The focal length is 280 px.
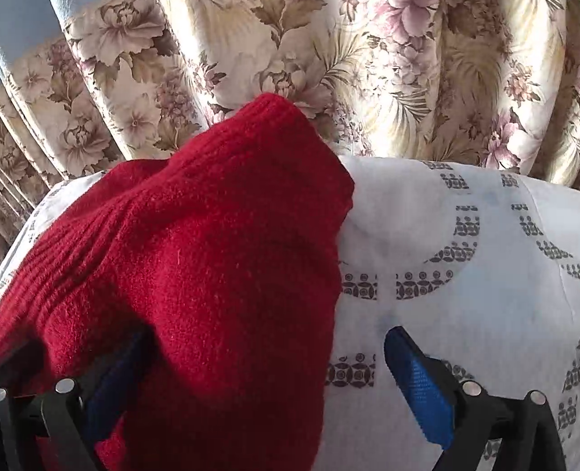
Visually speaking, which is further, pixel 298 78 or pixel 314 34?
pixel 298 78

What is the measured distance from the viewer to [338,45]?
12.20 inches

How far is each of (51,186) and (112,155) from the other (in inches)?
9.64

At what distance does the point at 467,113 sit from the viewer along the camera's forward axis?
373mm

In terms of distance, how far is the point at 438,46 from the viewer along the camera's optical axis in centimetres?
22.4

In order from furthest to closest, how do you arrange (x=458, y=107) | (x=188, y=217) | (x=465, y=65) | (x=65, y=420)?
(x=458, y=107)
(x=465, y=65)
(x=188, y=217)
(x=65, y=420)

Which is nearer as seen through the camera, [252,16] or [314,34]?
[252,16]

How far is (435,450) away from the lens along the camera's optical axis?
0.314 feet

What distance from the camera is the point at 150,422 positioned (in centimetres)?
7.4

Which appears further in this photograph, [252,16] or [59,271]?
[252,16]

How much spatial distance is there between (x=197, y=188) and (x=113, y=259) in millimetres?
48

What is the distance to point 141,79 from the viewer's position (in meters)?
0.385

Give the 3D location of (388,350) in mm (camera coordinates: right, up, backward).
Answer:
(47, -52, -116)

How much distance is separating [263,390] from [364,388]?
0.072 m

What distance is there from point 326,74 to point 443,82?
0.603 ft

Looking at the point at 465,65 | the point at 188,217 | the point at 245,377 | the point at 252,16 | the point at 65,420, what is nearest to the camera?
the point at 65,420

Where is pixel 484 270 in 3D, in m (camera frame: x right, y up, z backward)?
(0.133, -0.021, -0.155)

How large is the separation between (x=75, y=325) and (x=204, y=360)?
6.3cm

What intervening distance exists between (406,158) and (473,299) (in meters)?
0.239

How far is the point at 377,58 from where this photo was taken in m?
0.260

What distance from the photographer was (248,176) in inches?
4.48

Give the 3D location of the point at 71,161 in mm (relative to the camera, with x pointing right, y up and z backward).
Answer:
(-475, 174, -458)

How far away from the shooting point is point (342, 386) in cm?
12.8
